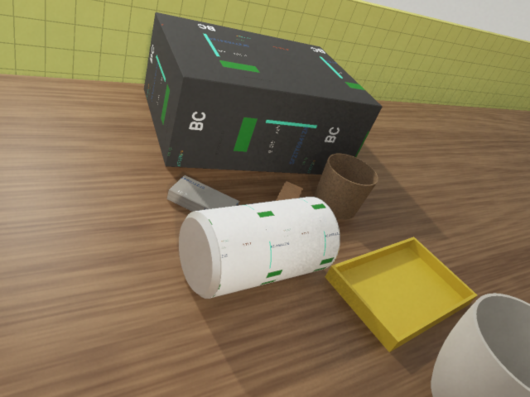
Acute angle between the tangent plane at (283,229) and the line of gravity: 63 deg
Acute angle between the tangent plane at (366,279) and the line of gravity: 90 deg
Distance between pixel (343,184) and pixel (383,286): 11 cm
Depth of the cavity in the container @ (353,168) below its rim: 5 cm
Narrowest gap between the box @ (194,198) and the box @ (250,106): 3 cm
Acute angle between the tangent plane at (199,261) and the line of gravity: 0 deg
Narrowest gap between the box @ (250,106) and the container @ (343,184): 3 cm
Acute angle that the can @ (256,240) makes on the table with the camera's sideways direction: 30 deg
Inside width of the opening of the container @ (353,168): 6 cm
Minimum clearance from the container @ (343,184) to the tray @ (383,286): 6 cm
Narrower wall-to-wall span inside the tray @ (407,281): 8 cm
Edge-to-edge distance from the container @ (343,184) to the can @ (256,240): 7 cm
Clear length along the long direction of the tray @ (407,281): 12 cm
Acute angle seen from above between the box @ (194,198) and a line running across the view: 20 deg
